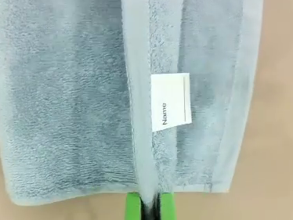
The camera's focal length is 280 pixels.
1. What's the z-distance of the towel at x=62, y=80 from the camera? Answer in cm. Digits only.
17.4
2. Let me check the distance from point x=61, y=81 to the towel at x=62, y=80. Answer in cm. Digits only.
0.1
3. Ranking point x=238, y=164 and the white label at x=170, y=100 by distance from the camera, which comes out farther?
point x=238, y=164
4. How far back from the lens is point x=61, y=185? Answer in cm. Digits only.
18.3
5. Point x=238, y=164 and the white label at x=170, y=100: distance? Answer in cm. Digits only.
9.1
